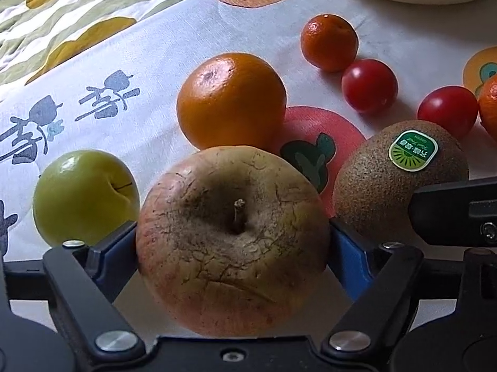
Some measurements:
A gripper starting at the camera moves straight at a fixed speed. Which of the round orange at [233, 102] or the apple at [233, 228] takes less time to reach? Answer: the apple
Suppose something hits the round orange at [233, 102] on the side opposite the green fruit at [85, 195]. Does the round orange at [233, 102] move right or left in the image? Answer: left
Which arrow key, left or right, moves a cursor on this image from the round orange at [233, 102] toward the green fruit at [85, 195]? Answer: left
